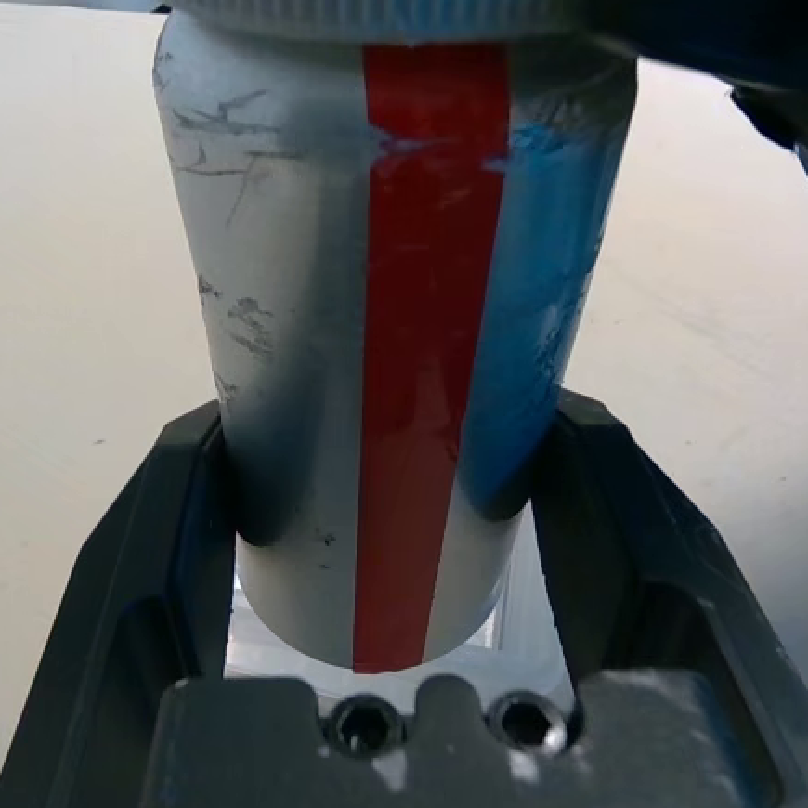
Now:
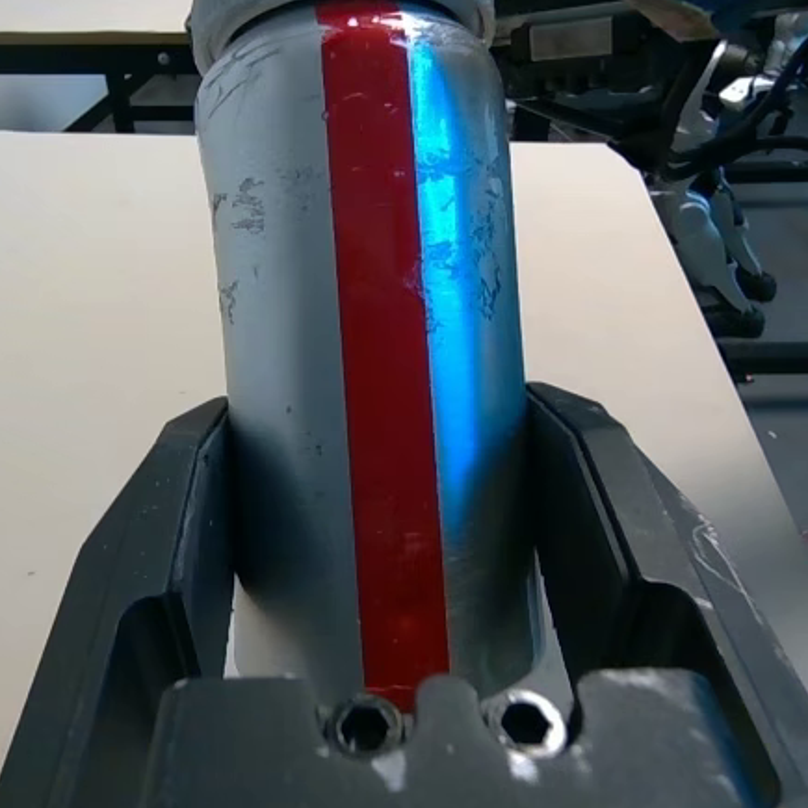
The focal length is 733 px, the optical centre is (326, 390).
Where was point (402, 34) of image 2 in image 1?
moved
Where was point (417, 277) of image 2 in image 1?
moved
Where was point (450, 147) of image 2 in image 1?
moved
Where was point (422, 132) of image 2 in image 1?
moved
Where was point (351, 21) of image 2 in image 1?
moved
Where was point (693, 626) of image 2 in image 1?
on the gripper
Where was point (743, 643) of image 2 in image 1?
on the gripper
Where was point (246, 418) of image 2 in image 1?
on the gripper
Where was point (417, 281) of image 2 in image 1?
moved
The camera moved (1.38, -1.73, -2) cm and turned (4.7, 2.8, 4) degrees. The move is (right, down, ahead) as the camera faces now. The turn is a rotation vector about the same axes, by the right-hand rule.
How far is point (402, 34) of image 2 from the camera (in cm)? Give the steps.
Match in image 1: it moved, so can't triangulate
Estimated depth ~ 10.0 cm
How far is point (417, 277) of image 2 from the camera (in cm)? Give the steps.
Match in image 1: it moved, so can't triangulate
Estimated depth ~ 9.9 cm
